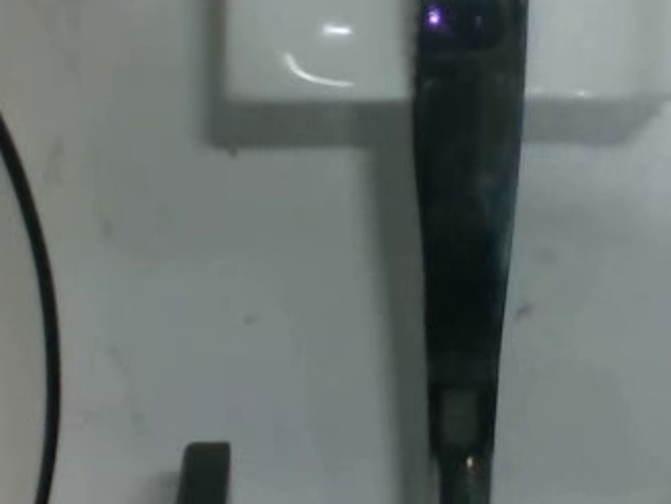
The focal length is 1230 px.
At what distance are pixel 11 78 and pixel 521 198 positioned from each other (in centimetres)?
8.3

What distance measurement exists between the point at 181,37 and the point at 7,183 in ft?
0.118

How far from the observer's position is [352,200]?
19.7 cm

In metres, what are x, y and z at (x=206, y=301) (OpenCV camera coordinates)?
(-0.021, 0.008, 0.197)

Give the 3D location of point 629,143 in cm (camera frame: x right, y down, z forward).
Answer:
(4.7, -1.7, 19.8)

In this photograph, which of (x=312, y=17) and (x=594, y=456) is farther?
(x=594, y=456)

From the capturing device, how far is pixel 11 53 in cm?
19.2

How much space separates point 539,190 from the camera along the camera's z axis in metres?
0.198

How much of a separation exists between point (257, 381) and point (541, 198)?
54 mm

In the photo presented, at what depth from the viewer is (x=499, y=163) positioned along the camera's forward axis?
0.183 meters

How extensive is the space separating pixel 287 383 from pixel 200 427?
0.016 meters

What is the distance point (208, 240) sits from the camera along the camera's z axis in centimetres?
19.6

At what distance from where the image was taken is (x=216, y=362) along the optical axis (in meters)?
0.198

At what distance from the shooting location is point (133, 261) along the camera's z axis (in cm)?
19.5

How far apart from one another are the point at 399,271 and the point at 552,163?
30mm

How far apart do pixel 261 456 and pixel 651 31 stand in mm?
89

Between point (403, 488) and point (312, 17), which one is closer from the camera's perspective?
point (312, 17)

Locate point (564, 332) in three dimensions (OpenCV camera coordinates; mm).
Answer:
(37, 13, 200)

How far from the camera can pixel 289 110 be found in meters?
0.195

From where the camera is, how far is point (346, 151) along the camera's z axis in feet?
0.643
